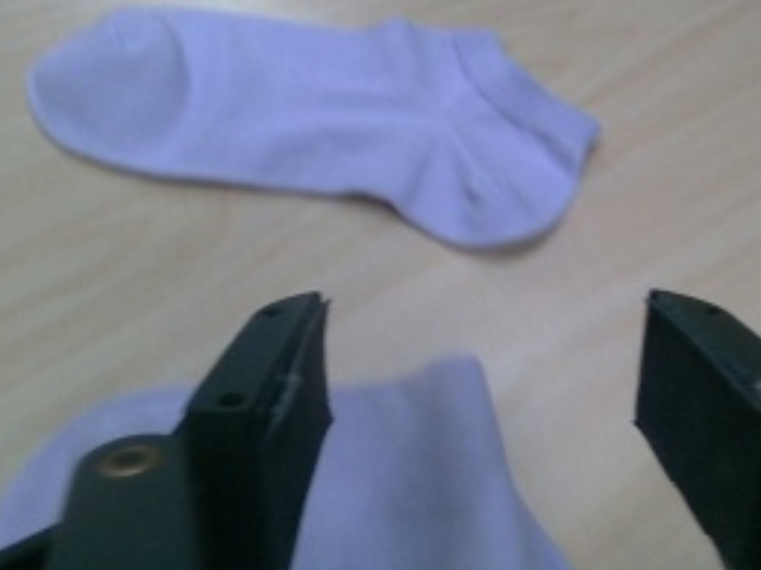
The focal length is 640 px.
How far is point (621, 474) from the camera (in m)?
0.170
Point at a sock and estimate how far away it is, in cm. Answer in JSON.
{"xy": [389, 113], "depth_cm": 23.0}
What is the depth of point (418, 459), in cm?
16.7
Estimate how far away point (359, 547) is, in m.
0.155
